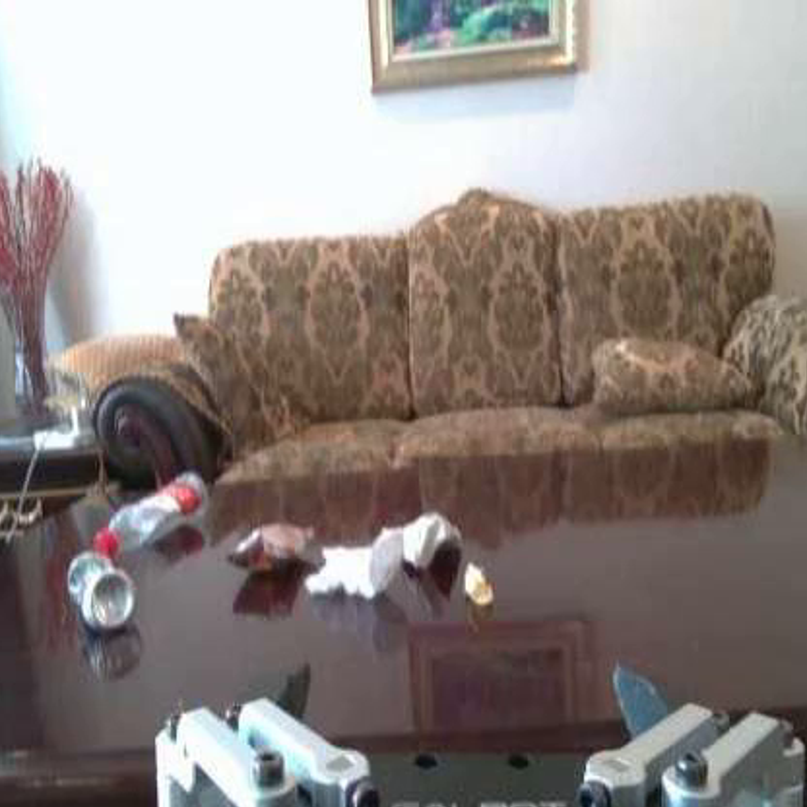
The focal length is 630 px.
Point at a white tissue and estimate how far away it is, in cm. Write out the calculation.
Location: (355, 571)
Edges: (306, 588), (459, 536)
Apparent span = sqrt((459 - 306)^2 + (588 - 536)^2) = 162 px
Real span: about 20.6 cm
Depth = focal length * real span / apparent span = 630 * 20.6 / 162 = 80.1 cm
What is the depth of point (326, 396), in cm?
225.2
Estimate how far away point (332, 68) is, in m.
2.44
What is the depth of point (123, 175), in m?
2.54
